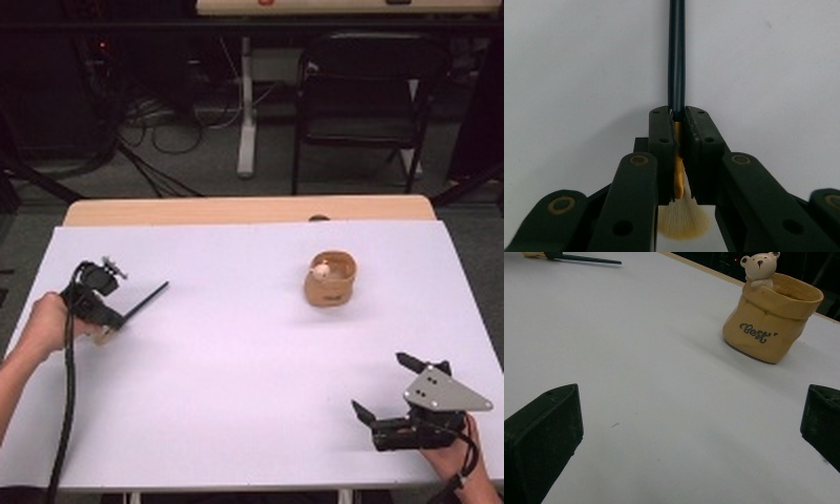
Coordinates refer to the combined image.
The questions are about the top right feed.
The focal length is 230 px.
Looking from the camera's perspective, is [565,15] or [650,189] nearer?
[650,189]

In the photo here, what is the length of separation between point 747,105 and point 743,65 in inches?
0.77

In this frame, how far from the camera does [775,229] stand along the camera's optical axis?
1.96 inches

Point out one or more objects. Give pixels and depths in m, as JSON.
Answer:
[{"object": "paintbrush", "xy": [676, 52], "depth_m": 0.107}]

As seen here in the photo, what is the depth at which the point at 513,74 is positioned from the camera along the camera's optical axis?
10.4cm

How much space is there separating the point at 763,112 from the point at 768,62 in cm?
2.5

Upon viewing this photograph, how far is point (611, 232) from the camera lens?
4.8cm

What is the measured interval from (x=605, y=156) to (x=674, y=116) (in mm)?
40

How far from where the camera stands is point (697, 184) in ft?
0.270

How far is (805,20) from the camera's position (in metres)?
0.115

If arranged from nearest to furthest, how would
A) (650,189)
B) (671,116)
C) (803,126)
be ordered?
(650,189)
(671,116)
(803,126)

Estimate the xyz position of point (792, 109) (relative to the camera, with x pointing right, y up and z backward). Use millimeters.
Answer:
(60, 8, -116)

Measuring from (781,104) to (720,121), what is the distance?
32 millimetres

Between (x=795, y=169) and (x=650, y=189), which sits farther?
(x=795, y=169)

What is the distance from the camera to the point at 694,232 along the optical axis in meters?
0.099

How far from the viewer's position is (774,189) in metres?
0.063

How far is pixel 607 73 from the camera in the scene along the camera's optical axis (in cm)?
10.8

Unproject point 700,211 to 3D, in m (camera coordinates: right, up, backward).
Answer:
(0.012, -0.037, -0.099)
